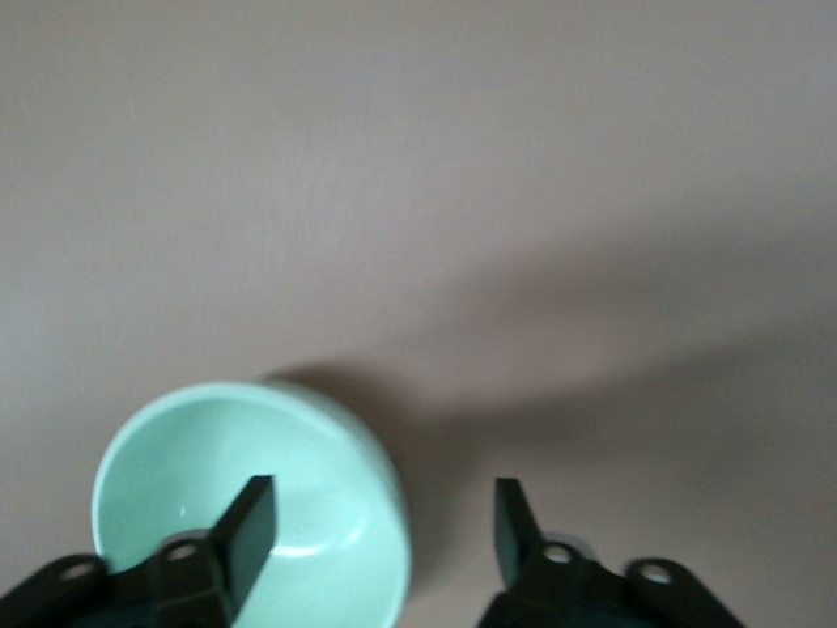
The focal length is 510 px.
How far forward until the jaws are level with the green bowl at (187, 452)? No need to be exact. around 7 cm
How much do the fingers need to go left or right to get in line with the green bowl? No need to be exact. 10 cm left
